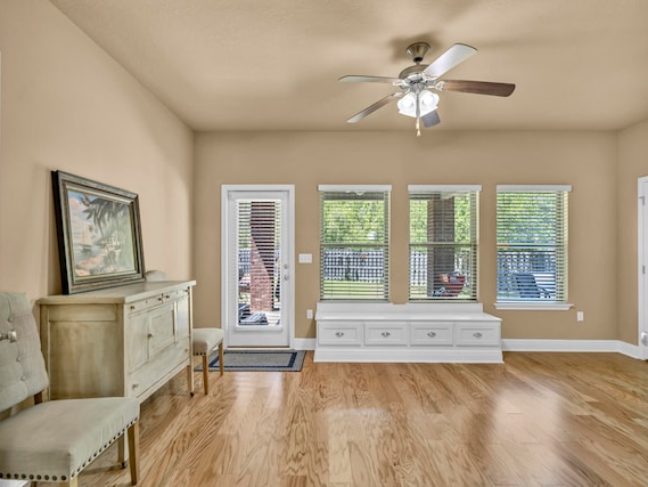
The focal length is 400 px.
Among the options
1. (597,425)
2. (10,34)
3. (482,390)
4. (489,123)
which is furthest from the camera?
(489,123)

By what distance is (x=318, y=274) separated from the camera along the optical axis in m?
4.94

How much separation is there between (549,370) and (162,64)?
4642 mm

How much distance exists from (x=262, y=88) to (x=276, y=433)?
286 centimetres

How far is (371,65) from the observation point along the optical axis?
10.3 feet

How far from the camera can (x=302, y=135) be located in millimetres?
4937

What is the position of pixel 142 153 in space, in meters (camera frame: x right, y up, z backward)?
(-1.63, 0.81, -3.57)

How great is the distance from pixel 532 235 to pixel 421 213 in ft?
4.57

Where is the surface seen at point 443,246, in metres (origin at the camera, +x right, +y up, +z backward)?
(1.48, -0.04, -4.92)

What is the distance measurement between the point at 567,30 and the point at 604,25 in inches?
8.3

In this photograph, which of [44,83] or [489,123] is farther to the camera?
[489,123]

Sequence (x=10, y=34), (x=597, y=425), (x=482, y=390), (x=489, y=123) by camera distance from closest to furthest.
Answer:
(x=10, y=34) → (x=597, y=425) → (x=482, y=390) → (x=489, y=123)

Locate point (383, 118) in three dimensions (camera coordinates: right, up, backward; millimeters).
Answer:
(656, 1388, -4400)

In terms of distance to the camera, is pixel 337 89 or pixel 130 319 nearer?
pixel 130 319

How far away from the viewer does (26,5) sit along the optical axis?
2.16 m

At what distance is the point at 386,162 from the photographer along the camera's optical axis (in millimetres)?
4927

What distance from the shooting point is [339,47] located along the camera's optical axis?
2854 millimetres

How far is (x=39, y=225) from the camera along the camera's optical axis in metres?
2.27

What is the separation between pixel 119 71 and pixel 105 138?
1.98 feet

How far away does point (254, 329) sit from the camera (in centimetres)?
496

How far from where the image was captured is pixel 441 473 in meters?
2.21

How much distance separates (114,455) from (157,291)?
1009 millimetres

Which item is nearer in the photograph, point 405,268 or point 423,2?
point 423,2
